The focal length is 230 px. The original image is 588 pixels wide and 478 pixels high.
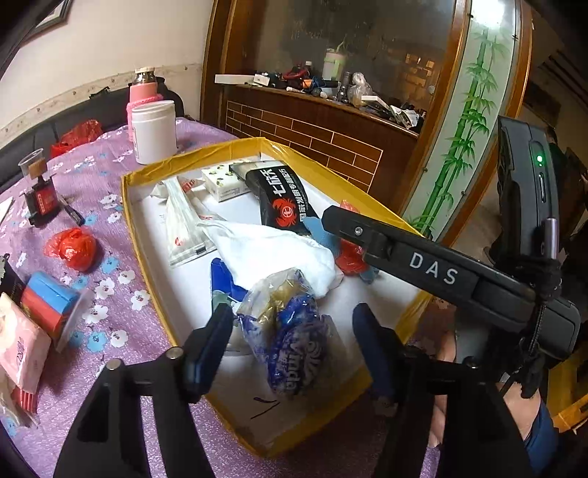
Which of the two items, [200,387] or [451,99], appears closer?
[200,387]

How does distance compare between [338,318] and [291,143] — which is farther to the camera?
[291,143]

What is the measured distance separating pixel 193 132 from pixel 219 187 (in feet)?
0.959

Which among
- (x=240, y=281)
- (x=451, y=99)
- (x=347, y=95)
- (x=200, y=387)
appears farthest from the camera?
(x=347, y=95)

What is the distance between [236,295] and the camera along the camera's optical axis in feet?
0.491

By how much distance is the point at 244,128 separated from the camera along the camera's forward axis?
1119 millimetres

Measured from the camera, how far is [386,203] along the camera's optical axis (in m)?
0.853

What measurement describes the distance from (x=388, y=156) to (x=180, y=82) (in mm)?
1621

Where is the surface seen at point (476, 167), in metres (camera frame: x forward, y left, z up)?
(0.627, -0.716, 0.309)

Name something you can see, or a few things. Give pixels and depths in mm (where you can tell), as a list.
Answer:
- white cloth [272,250]: 152 mm
- red bag [75,248]
- red crab [283,203]: 213 mm
- pink tissue pack [22,349]
- pink bottle [143,88]: 323 mm
- white jar [153,131]: 293 mm

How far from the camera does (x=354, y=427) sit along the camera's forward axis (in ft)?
0.385

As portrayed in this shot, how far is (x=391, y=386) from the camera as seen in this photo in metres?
0.062

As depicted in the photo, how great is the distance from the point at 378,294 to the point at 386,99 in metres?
0.926

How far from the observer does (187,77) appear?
4.135ft

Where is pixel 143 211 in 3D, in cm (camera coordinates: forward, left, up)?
(23.1, 18.4, 4.3)

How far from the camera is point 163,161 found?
0.248 meters

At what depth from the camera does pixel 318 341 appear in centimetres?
11.2

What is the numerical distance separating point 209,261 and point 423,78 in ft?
3.238
